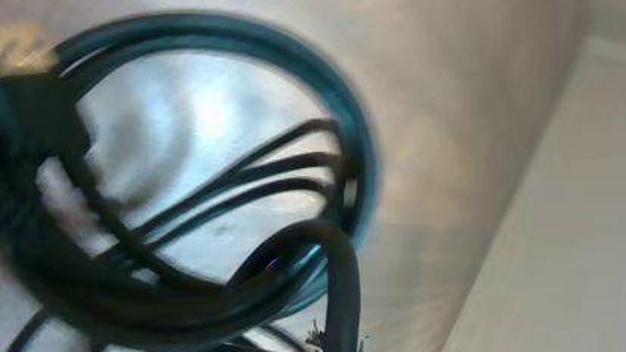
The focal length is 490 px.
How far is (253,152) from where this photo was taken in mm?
237

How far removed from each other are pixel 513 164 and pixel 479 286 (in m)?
0.269

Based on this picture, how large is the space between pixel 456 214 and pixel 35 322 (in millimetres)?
470

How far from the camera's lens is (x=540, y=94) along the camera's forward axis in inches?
25.02

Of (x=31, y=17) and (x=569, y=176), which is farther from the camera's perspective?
(x=569, y=176)

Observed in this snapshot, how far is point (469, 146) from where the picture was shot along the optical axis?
0.495 meters

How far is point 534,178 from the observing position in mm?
822

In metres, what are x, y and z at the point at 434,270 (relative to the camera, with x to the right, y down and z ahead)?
(0.150, 0.117, 0.596)

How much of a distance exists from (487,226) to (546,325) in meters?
0.223

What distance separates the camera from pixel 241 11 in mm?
202

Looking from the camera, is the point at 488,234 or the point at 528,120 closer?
the point at 528,120

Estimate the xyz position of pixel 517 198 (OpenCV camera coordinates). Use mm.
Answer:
(343, 37, 805)

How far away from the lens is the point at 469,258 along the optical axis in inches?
28.33

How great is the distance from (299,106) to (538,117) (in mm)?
540

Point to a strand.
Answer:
[343, 282]

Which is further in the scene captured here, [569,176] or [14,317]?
[569,176]

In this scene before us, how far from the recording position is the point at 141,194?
0.202 metres

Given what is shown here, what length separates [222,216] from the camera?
24.2cm
